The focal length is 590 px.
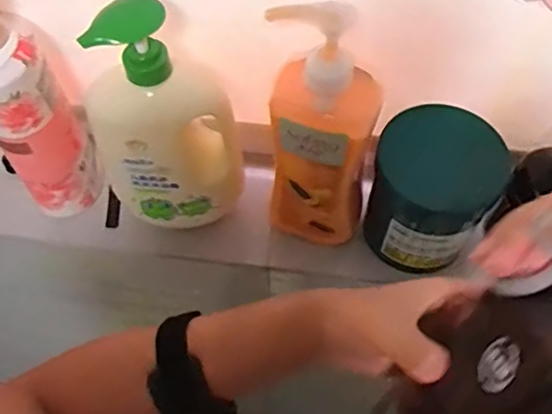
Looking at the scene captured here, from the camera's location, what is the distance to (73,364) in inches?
15.89

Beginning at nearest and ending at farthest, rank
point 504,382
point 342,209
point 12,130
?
point 504,382 → point 12,130 → point 342,209

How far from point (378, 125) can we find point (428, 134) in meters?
0.05

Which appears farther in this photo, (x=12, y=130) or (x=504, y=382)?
(x=12, y=130)

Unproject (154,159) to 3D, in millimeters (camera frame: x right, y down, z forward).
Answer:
(-104, -41, 501)

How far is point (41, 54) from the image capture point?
0.49 meters

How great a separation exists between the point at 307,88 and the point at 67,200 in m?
0.30

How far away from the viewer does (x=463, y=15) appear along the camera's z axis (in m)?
0.44

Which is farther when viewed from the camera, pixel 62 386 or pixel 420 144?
pixel 420 144

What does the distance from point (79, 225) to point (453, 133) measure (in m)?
0.41

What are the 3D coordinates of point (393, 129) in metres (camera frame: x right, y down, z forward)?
(0.105, -0.070, 0.525)

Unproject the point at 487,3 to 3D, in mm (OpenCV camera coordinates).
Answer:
(158, -153, 432)

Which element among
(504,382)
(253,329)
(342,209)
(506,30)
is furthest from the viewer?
(342,209)

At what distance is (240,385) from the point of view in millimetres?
388

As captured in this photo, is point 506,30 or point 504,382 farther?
point 506,30

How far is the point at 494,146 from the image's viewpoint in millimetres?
523

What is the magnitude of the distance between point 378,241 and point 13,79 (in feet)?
1.19

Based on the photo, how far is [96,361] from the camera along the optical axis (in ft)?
1.34

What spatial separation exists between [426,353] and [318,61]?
22.4 centimetres

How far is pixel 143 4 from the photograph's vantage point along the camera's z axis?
0.40m

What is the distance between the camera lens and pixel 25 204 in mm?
645

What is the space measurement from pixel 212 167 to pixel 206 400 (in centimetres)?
20.6

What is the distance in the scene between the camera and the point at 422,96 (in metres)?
0.51
